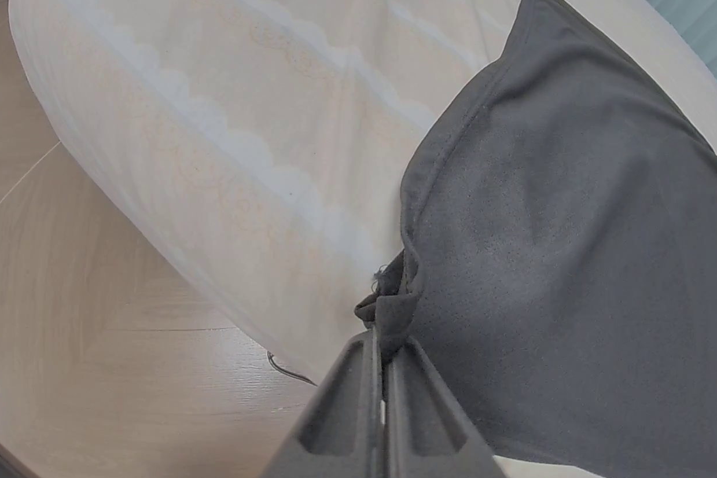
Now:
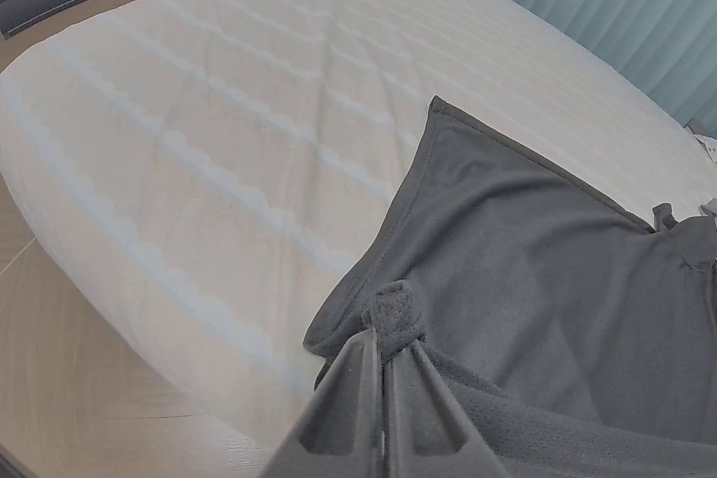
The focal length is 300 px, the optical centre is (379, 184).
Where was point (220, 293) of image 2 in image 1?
[257, 126]
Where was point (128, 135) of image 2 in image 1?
out of view
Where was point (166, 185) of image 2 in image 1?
[202, 13]
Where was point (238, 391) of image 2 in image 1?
[266, 261]
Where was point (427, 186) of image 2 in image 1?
[511, 60]
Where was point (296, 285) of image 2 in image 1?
[360, 128]
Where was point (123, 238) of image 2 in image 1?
[140, 64]
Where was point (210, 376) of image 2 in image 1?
[229, 238]
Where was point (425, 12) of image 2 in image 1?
out of view
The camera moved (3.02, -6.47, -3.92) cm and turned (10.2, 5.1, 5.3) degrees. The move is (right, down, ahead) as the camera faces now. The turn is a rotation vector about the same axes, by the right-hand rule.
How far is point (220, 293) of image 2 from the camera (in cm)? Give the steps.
In image 1: (257, 126)
Lens distortion: too large to triangulate
Depth ≈ 16.6 cm
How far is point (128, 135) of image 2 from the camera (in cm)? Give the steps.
In image 1: out of view, so can't triangulate
Depth ≈ 20.2 cm
